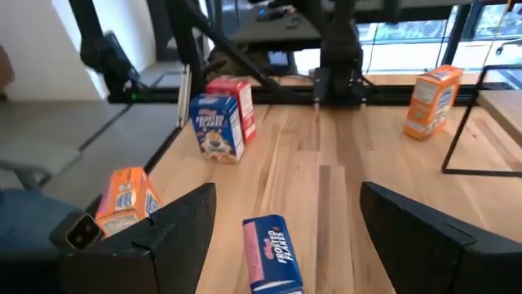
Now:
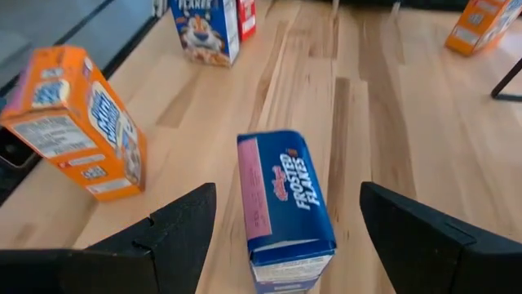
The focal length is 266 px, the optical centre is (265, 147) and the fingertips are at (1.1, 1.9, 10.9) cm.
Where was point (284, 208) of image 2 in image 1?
[271, 263]
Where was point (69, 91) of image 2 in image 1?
[136, 198]
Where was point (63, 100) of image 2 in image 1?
[133, 203]
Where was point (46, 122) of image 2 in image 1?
[121, 219]
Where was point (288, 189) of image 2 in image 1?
[273, 252]
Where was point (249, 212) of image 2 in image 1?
[250, 267]
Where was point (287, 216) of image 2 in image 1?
[273, 267]
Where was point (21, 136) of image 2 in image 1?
[104, 229]
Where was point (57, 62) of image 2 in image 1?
[127, 179]
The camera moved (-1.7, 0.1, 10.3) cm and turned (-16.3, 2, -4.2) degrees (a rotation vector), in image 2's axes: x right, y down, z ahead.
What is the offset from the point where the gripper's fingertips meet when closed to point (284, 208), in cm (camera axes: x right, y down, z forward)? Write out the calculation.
Same point in image 1: (271, 263)
Lens distortion: small
With the camera's turn undone = (271, 263) rotated by (16.3, -2, 4.2) degrees = (256, 181)
Disparity in x = 256 - 284 = -28 px
Pixels from centre = 256 - 265 = -9 px
Depth = (focal length * move right - pixels from centre * move ahead) / disparity = (266 * (-1.7) - (-9) * 10.3) / (-28) = (-452.2 - (-92.7)) / (-28) = -359.5 / (-28) = 12.8 cm
Right of the camera = (x - centre x) * depth / focal length = (284 - 265) * 12.8 / 266 = 0.9 cm
Down from the camera = (y - centre y) * depth / focal length = (208 - 147) * 12.8 / 266 = 2.9 cm
Offset = (right, down, depth) - fingertips = (0.9, 2.9, 12.8) - (1.1, 1.9, 10.9) = (-0.2, 1.0, 1.9) cm
Between the fingers? maybe
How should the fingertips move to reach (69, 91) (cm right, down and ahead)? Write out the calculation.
Same point in image 1: (136, 198)
Lens distortion: small
With the camera's turn undone = (136, 198) rotated by (16.3, -2, 4.2) degrees = (125, 112)
Disparity in x = 125 - 69 = 56 px
Pixels from centre = 125 - 265 = -140 px
Depth = (focal length * move right - pixels from centre * move ahead) / disparity = (266 * (-1.7) - (-140) * 10.3) / 56 = (-452.2 - (-1442)) / 56 = 989.8 / 56 = 17.7 cm
Right of the camera: about -13.3 cm
Down from the camera: about -3.7 cm
Offset = (right, down, depth) - fingertips = (-13.3, -3.7, 17.7) - (1.1, 1.9, 10.9) = (-14.4, -5.6, 6.8) cm
Between the fingers? no
